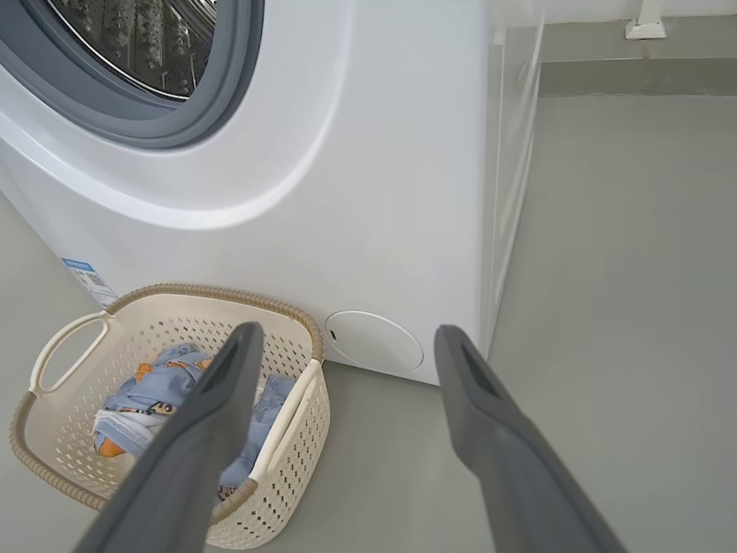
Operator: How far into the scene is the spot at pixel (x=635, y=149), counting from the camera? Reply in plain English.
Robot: Around 0.75 metres.
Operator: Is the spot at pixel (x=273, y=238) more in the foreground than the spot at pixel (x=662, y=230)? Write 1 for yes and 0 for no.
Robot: 1
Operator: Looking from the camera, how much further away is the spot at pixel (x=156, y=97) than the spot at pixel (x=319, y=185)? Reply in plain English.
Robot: My estimate is 0.08 metres.
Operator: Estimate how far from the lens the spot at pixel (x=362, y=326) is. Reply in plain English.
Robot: Looks like 0.43 metres.
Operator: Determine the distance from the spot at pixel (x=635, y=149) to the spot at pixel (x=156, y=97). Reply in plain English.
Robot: About 0.73 metres.
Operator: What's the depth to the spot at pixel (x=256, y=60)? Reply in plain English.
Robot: It's 0.29 metres away.
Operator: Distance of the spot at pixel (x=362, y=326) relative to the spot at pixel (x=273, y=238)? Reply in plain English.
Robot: It's about 0.12 metres.
